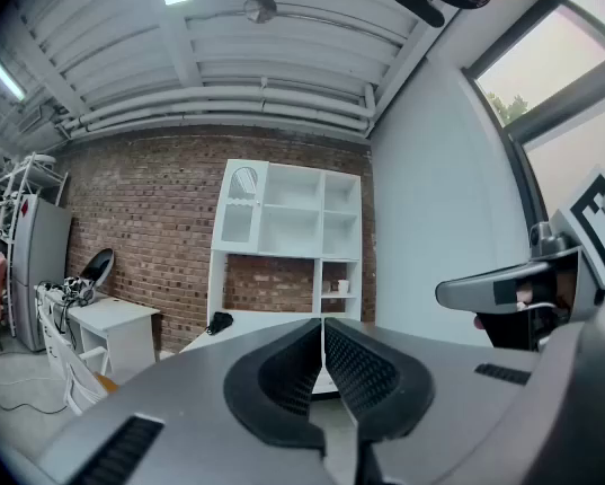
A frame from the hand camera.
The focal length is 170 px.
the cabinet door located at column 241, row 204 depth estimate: 1095 millimetres.
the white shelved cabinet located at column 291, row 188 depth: 1411 millimetres.
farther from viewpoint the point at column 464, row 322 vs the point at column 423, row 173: The point at column 423, row 173.
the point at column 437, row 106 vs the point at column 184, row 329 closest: The point at column 437, row 106.
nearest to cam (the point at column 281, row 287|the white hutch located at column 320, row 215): The white hutch located at column 320, row 215.
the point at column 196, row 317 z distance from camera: 1256 millimetres.
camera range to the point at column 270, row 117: 1411 millimetres.
